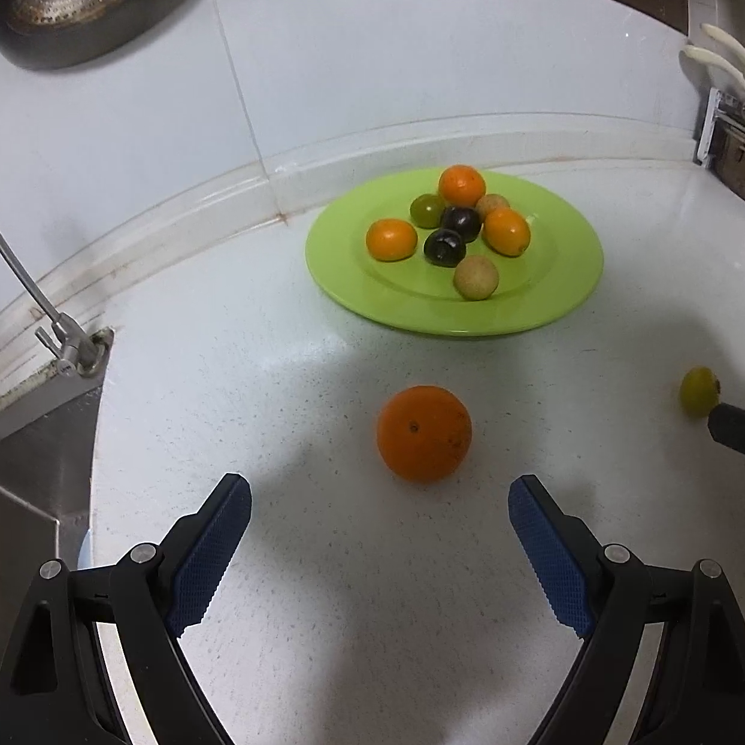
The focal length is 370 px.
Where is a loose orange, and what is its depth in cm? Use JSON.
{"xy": [423, 433], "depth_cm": 14.1}
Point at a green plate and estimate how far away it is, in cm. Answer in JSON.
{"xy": [570, 261], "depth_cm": 21.8}
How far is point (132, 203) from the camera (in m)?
0.26
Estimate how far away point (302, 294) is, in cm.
24.9
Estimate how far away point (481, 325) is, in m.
0.19
